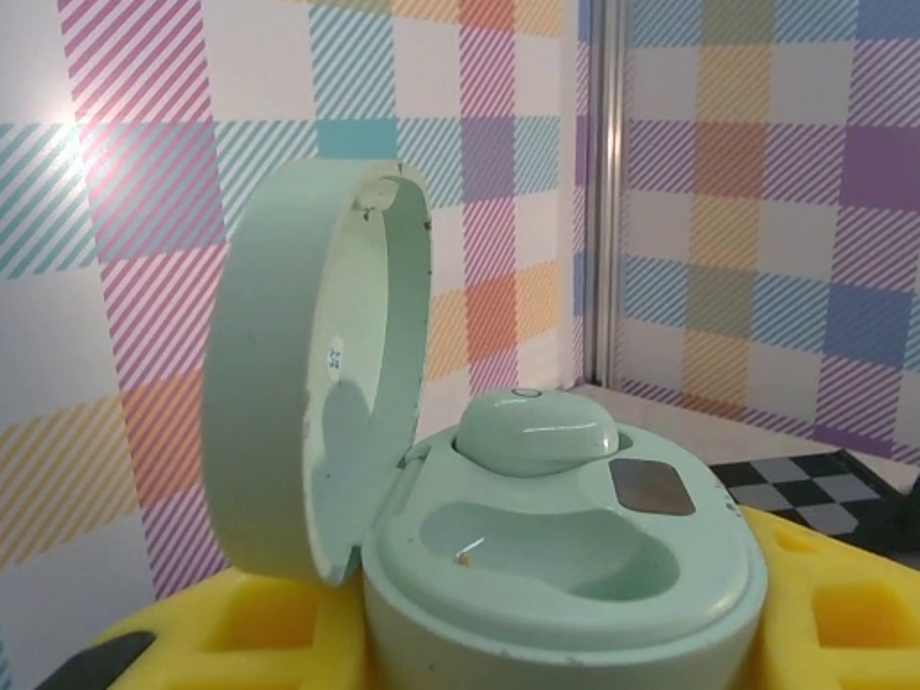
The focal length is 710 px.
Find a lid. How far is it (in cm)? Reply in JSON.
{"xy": [300, 359], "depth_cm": 5.0}
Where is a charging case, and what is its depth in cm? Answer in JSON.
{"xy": [555, 561], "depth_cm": 6.7}
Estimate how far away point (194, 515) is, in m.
0.523
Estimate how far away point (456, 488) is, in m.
0.075
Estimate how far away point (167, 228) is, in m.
0.481
